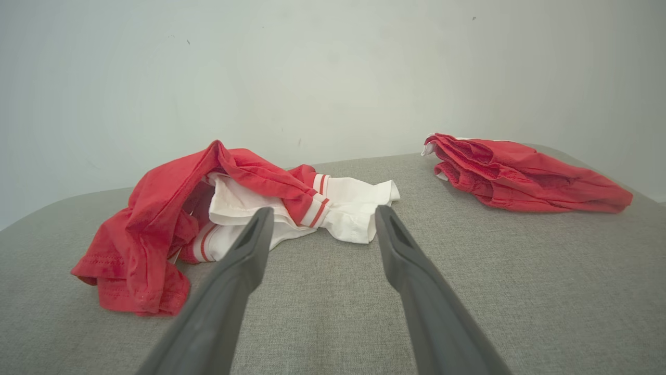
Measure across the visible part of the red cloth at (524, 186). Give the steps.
Real span ≈ 6.5 cm
Endpoints: (520, 211), (532, 148)
Apparent span = √((532 - 520)² + (211 - 148)²) = 64 px
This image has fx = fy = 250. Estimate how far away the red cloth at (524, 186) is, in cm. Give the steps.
Distance from the camera = focal length · real span / apparent span = 250 · 6.5 / 64 = 25.4 cm
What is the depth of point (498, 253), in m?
0.223
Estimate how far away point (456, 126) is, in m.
0.571
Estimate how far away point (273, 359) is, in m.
0.176
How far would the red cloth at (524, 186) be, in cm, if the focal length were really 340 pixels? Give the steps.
Distance from the camera = focal length · real span / apparent span = 340 · 6.5 / 64 = 34.5 cm
